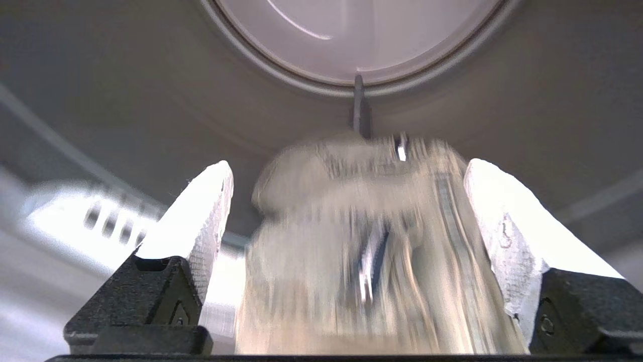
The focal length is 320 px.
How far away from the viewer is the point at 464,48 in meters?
0.634

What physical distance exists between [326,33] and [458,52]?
0.268m

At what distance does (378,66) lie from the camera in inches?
27.22

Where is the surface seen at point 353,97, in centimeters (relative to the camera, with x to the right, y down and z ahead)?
(6.4, -17.1, 66.3)

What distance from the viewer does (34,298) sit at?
0.202 meters

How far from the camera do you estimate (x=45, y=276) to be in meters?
0.190

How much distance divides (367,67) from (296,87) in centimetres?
15.7

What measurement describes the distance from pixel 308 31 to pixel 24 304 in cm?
63.8

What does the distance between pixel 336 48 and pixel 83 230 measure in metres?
0.610

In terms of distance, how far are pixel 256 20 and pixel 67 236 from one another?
61.2cm

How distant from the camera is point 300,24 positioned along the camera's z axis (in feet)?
2.229

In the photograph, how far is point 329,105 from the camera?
0.658 metres

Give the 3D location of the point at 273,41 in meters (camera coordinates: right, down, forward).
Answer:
(-0.104, -0.296, 0.689)

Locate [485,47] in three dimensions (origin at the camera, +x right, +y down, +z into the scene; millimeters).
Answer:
(306, -252, 608)

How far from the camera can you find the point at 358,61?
0.693 m

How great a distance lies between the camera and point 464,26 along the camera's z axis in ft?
2.095

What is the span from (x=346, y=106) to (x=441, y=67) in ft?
0.677

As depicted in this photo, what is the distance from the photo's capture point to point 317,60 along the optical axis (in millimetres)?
701
